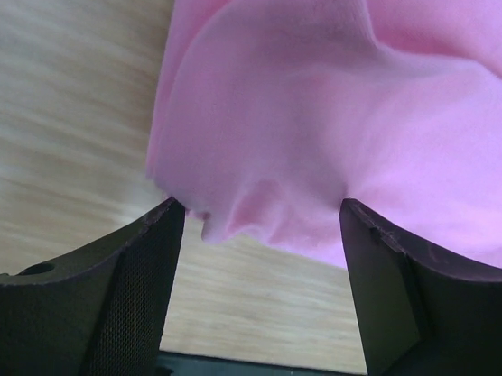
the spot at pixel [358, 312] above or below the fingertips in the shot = below
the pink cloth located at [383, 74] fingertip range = 2.8 in
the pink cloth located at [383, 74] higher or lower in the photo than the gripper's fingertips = higher
